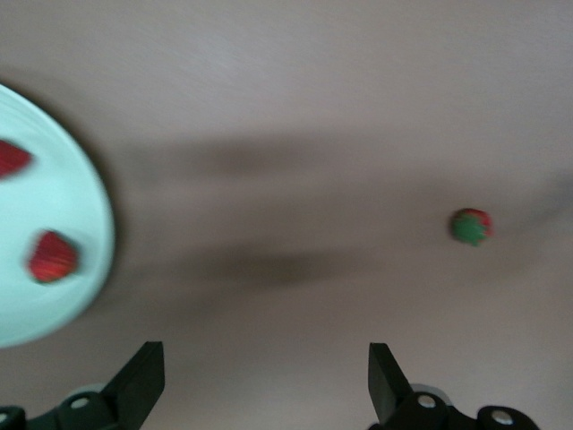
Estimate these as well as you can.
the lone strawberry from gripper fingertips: 8.9in
